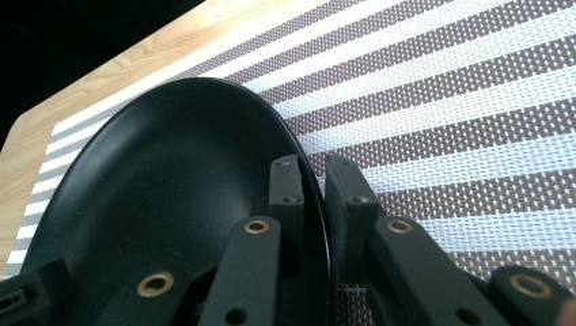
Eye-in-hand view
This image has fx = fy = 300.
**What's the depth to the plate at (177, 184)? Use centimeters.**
16.8 centimeters

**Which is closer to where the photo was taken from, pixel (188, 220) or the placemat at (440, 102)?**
the placemat at (440, 102)

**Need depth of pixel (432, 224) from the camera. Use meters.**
0.101 meters

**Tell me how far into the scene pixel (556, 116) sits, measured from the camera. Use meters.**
0.093 meters

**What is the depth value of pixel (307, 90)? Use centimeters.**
15.0 centimeters

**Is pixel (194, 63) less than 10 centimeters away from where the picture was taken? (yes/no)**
no

